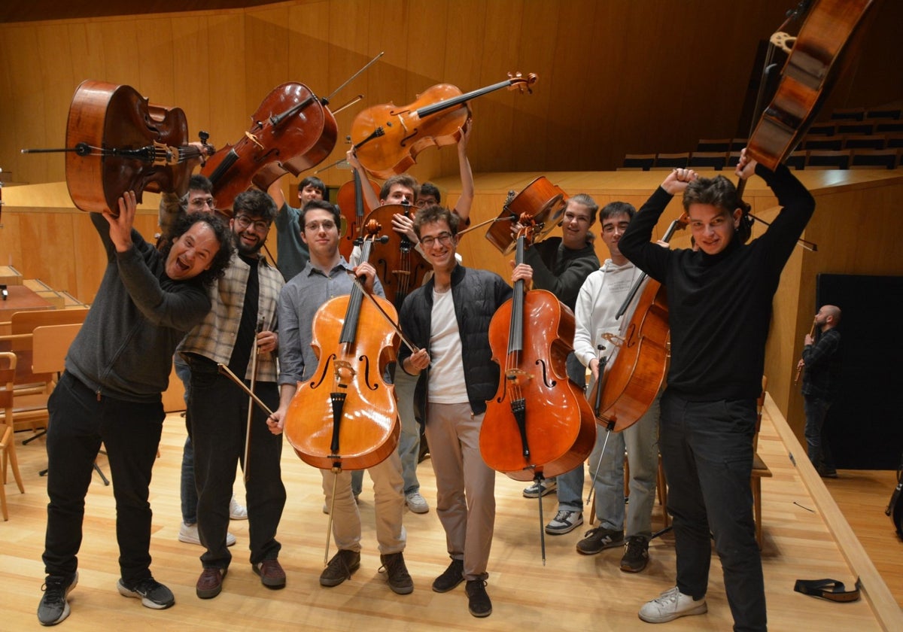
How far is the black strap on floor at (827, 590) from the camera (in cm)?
283.6
